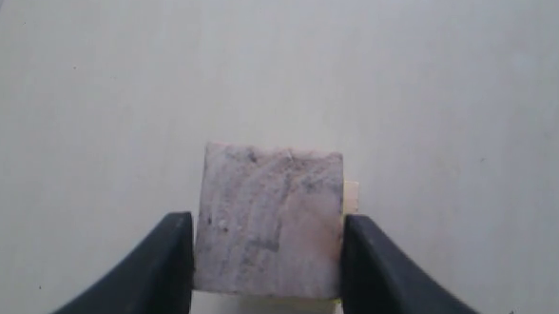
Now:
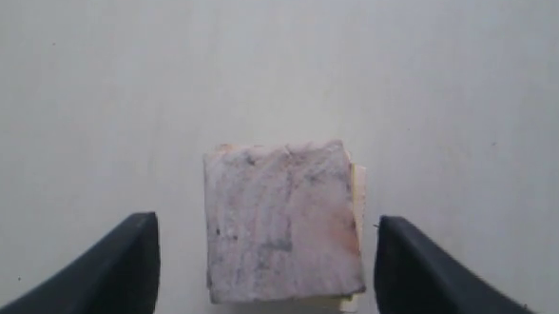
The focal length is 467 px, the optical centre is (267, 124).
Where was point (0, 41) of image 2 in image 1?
[23, 58]
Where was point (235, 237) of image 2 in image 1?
[225, 229]
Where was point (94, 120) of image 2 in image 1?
[109, 130]
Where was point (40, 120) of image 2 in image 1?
[59, 131]
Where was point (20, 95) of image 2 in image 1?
[41, 108]
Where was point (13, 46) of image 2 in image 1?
[35, 62]
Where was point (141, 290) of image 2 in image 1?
on the gripper
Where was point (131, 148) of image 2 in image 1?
[143, 157]
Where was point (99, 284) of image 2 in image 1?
on the gripper
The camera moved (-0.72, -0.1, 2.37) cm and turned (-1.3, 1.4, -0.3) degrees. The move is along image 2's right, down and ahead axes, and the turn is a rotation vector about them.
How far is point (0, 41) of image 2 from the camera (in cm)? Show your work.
Same point in image 1: (23, 58)
Lens distortion: small
With the camera's turn undone = (23, 58) rotated by (1.3, -1.4, 0.3) degrees = (8, 45)
Disparity in x = 8 - 0 = 8 px, too small to triangulate
Depth ~ 40.8 cm
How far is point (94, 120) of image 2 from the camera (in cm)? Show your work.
Same point in image 1: (109, 130)
Lens distortion: small
With the camera's turn undone = (109, 130) rotated by (1.3, -1.4, 0.3) degrees = (96, 119)
Disparity in x = 96 - 94 = 2 px, too small to triangulate
Depth ~ 38.1 cm
